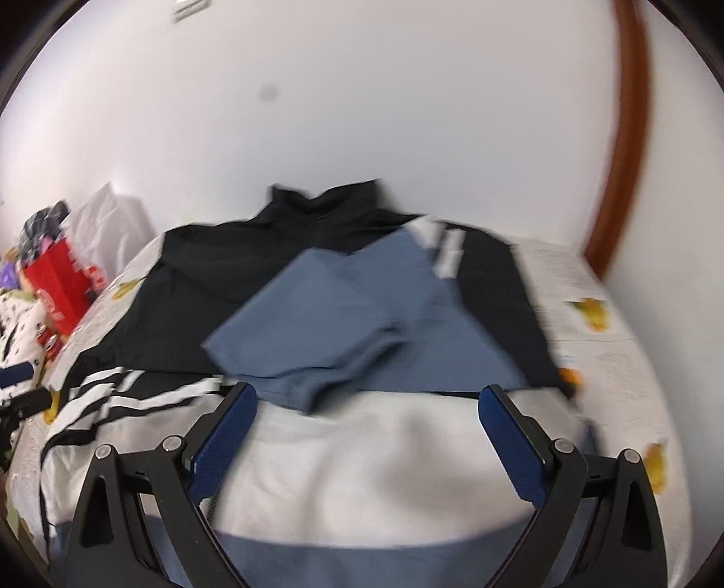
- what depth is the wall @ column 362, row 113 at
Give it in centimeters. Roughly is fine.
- Around 36 cm
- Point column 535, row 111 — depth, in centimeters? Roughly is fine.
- Around 32 cm
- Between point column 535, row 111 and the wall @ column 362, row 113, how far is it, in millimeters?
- Around 287 mm
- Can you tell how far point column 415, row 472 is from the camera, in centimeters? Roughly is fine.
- Around 18 cm
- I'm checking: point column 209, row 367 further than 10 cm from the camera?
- Yes
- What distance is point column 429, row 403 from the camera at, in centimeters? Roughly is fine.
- Around 23 cm
